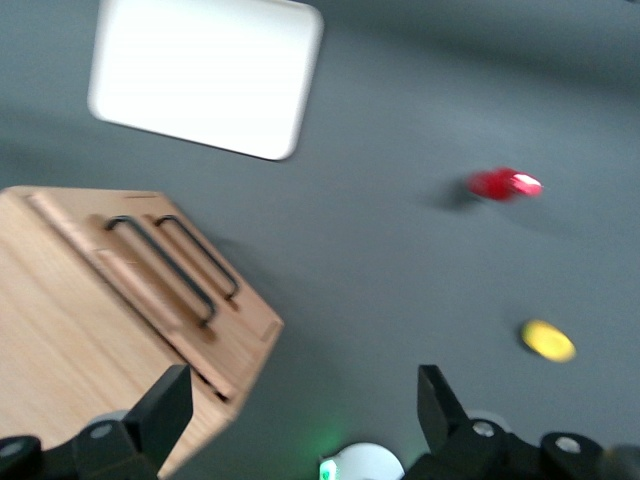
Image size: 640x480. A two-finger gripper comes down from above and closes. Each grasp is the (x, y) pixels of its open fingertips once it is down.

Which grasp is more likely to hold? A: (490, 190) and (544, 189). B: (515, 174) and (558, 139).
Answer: A

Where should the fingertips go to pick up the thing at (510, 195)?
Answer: [[494, 202], [538, 170]]

